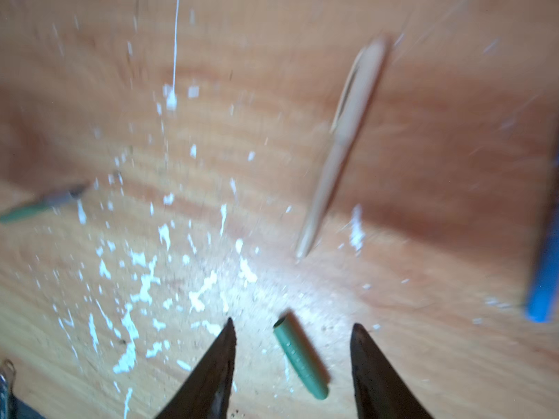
Query: Under 50 cm from the camera, the point at (102, 276)?
Result: Yes
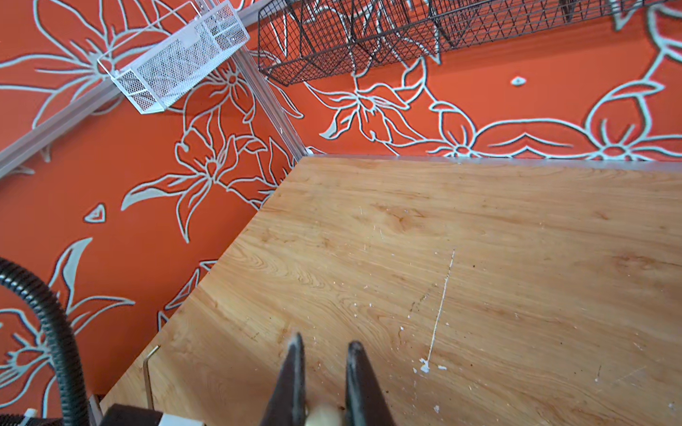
Query: Under 30 cm from the camera, the point at (35, 381)?
Result: No
